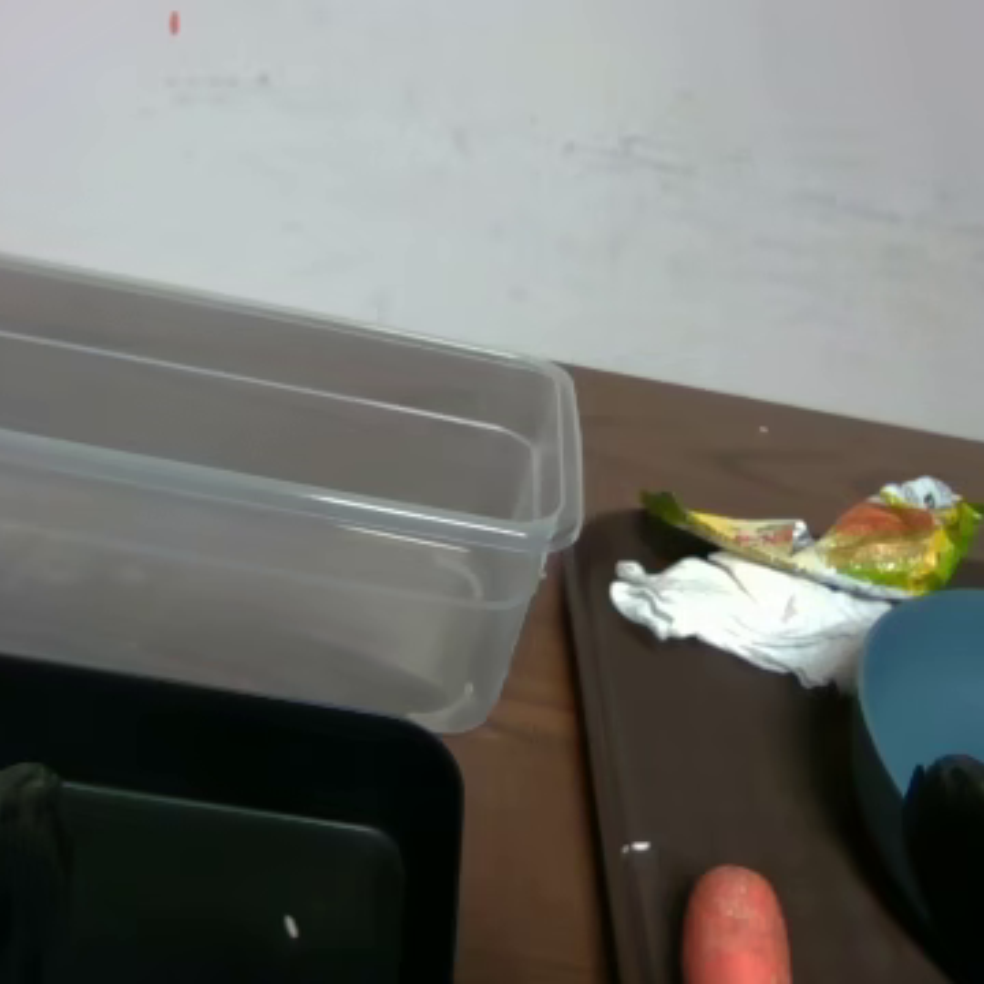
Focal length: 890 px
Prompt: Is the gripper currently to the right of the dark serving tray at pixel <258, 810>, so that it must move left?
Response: yes

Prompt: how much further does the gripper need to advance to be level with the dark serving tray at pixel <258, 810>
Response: Approximately 13.1 centimeters.

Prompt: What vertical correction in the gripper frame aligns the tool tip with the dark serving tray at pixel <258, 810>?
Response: Down by 13.6 centimeters.

